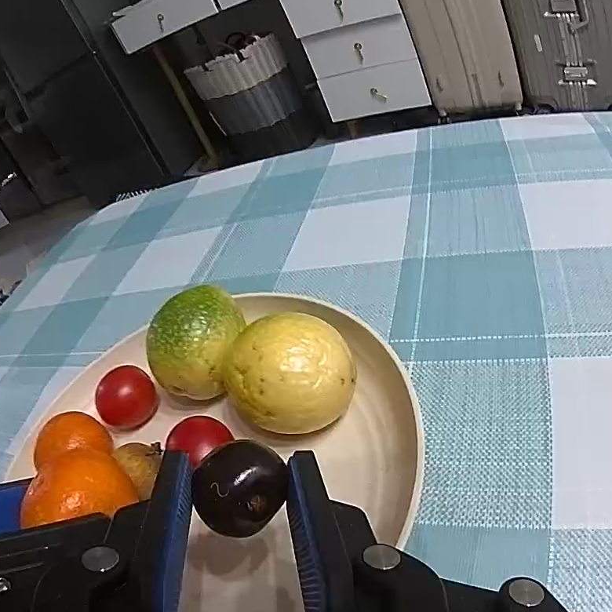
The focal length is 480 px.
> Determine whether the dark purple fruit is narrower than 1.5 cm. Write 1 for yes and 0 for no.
0
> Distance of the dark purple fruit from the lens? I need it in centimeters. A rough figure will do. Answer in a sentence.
Measured from the camera, the dark purple fruit is 12 cm away.
